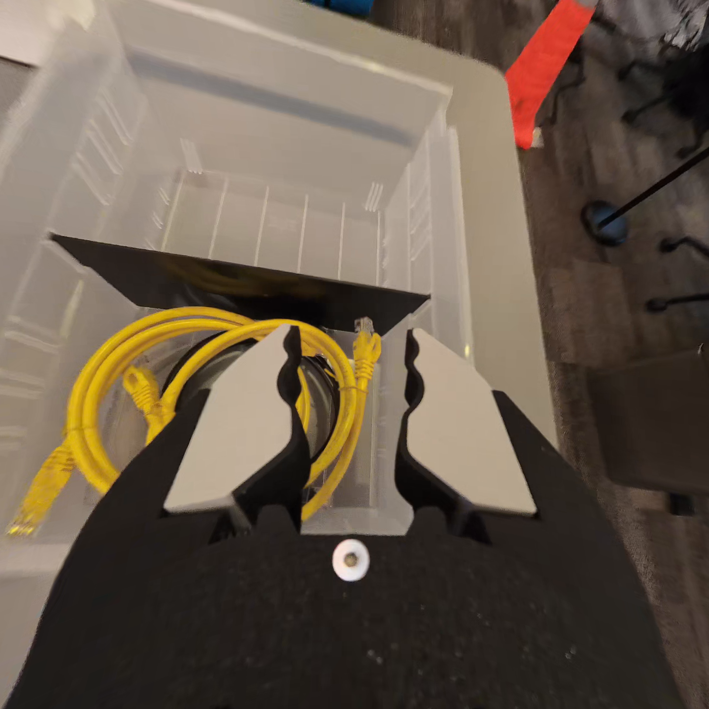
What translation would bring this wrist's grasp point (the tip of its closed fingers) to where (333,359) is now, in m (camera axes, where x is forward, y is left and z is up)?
(0.039, 0.013, -0.013)

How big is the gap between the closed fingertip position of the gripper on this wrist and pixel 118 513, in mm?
105

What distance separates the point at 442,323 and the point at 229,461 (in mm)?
133

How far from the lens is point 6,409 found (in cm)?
12.9

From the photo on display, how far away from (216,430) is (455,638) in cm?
6.4

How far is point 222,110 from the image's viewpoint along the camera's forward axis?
21.3 centimetres

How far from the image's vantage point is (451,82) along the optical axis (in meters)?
0.37

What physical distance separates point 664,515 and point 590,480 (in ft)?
1.04

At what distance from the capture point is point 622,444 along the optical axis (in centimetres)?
102.4

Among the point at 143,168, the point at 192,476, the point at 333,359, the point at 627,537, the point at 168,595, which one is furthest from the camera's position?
the point at 627,537

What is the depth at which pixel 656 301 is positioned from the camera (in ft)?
4.29

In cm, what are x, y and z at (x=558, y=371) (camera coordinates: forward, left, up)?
(113.4, -77.6, -6.4)

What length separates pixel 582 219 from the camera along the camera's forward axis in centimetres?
139.3

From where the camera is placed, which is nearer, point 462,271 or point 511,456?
point 511,456

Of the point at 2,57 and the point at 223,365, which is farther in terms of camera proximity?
the point at 2,57

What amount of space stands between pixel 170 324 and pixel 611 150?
2.33 metres

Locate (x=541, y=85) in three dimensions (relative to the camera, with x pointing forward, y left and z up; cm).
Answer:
(126.7, -79.5, 114.4)

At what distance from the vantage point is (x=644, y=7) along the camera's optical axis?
2205 millimetres

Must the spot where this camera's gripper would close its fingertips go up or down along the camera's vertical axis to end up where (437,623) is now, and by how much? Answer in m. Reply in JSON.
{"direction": "down", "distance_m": 0.049}

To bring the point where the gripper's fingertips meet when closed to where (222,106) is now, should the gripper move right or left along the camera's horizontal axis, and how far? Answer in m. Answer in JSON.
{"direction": "left", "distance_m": 0.093}

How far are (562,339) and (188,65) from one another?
136.8 cm

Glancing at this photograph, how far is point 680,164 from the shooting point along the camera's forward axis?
5.617ft

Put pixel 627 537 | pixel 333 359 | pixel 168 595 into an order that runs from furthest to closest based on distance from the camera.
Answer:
pixel 627 537 > pixel 333 359 > pixel 168 595

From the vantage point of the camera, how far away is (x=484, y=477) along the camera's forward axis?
0.218 feet

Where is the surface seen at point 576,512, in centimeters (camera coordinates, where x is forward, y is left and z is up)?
(6.0, -4.5, -3.2)

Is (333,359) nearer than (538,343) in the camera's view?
Yes

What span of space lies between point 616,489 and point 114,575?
1.46 meters
